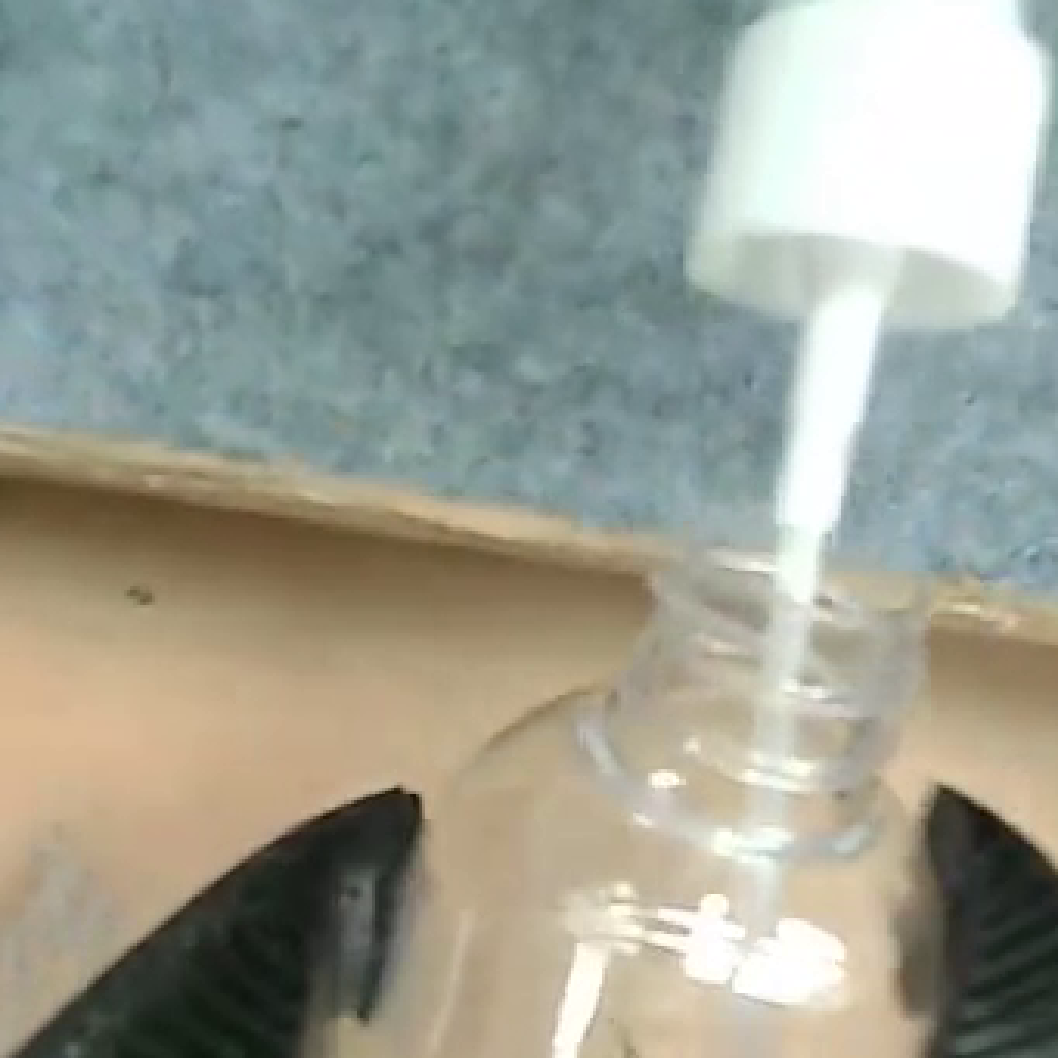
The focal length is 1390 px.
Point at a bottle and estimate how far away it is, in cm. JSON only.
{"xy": [653, 1022], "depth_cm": 9.7}
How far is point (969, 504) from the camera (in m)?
0.150
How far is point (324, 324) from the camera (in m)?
0.138
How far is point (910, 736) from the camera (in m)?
0.152
